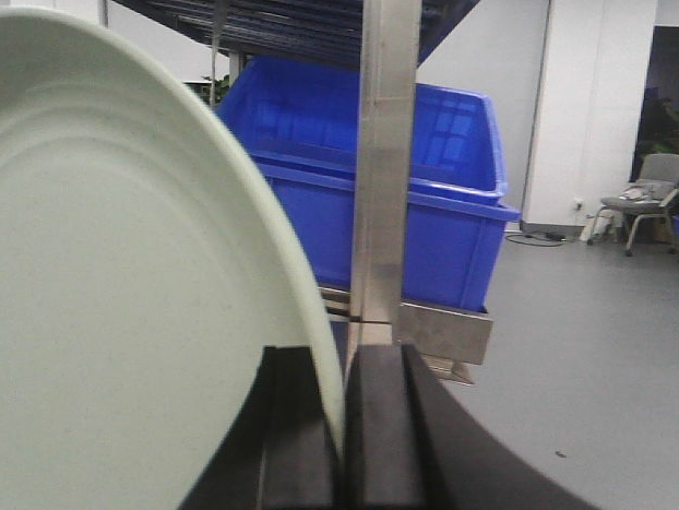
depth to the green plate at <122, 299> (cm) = 16
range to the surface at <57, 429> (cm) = 16
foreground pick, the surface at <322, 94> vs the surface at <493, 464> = surface at <493, 464>
